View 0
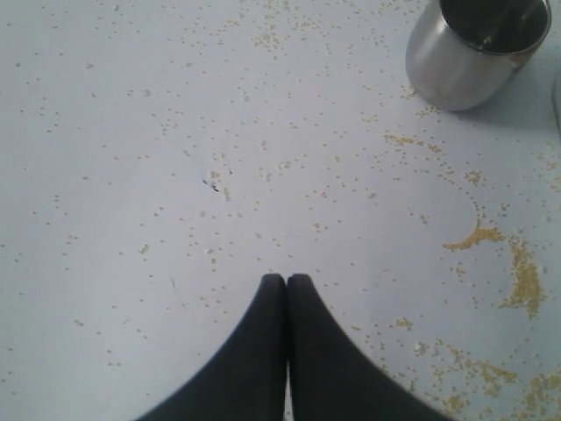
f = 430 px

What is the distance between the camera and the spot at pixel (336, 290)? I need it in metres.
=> 0.274
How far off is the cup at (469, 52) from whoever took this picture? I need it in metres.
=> 0.251
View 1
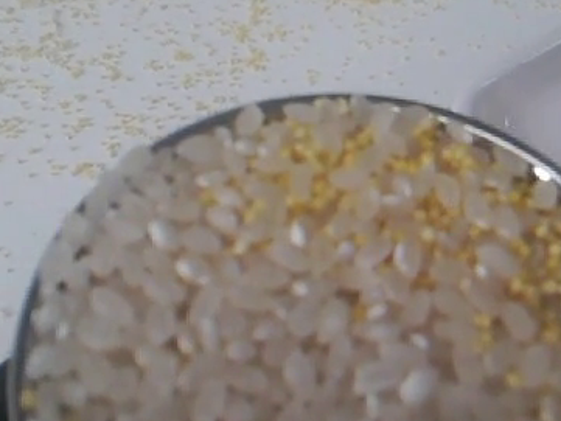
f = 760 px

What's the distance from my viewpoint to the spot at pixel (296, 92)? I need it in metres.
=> 0.268
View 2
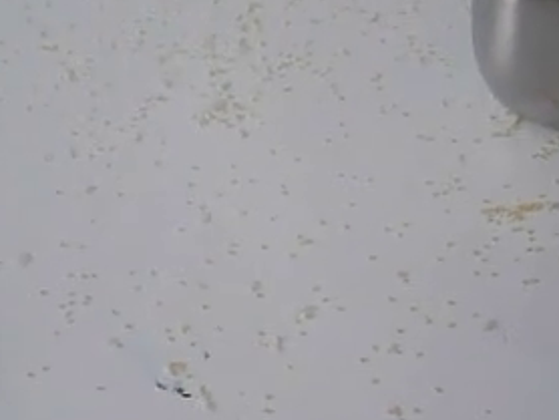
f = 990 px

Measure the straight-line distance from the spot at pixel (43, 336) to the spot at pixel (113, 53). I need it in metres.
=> 0.139
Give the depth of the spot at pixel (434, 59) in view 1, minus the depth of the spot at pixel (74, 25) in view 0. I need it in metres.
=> -0.057
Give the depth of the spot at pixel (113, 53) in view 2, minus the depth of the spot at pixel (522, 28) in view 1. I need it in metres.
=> 0.149
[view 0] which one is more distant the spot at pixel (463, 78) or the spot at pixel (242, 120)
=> spot at pixel (242, 120)
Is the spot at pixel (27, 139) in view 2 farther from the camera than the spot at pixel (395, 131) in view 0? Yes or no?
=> yes
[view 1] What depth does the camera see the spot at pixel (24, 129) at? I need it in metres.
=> 0.261
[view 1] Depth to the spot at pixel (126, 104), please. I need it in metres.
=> 0.267
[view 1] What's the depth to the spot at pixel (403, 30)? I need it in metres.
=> 0.289
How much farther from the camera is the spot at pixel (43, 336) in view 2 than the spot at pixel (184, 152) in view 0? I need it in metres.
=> 0.057
